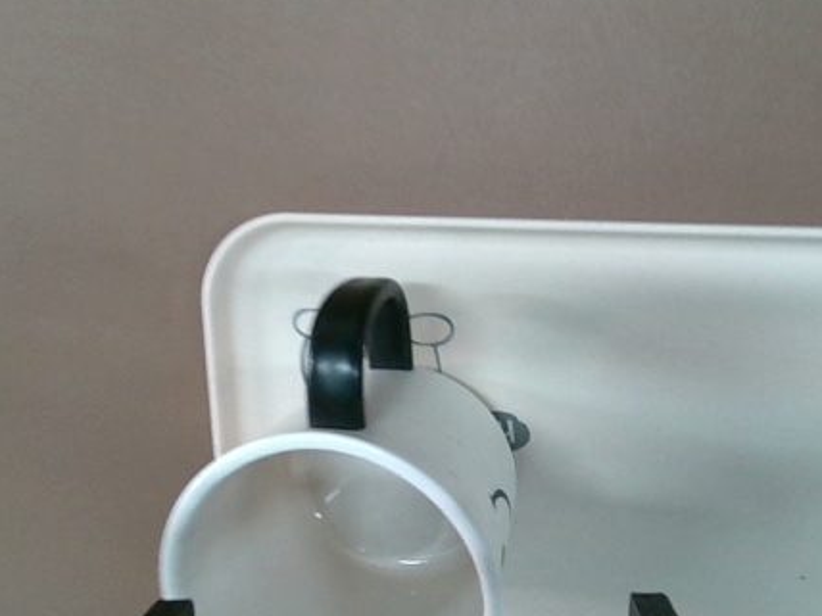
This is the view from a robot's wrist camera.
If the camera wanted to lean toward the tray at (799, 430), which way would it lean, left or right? Right
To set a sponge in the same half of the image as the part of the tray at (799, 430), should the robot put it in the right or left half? Right
